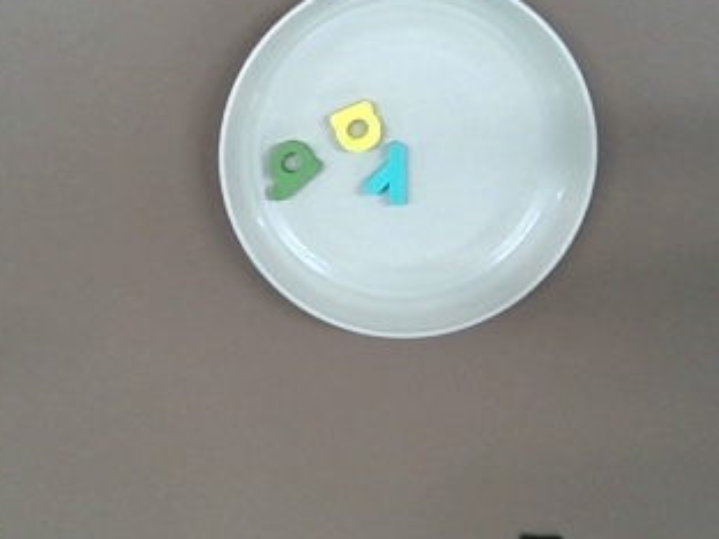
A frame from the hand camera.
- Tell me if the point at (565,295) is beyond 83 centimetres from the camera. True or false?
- false
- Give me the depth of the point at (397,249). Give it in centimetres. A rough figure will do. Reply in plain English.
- 50 centimetres from the camera.
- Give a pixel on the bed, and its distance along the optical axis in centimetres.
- I can't see the bed here.
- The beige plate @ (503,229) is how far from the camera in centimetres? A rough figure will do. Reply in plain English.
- 50 centimetres, roughly.
